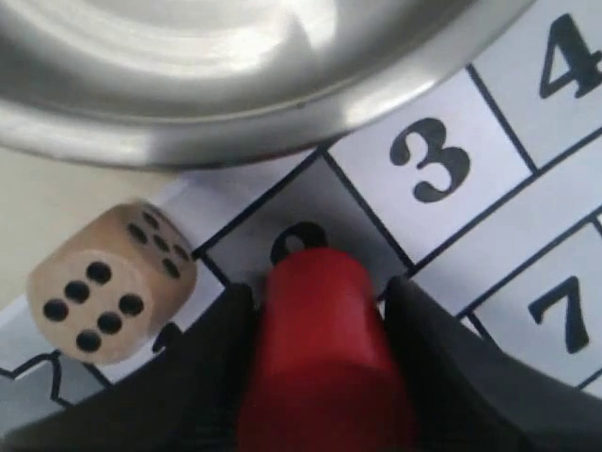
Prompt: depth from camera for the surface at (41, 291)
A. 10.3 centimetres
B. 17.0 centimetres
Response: A

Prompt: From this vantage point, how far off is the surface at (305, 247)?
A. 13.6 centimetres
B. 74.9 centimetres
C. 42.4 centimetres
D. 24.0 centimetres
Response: A

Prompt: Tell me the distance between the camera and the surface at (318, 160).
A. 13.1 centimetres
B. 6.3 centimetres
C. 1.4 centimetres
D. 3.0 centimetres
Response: A

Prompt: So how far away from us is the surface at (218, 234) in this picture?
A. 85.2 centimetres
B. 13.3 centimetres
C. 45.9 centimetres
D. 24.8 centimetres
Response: B

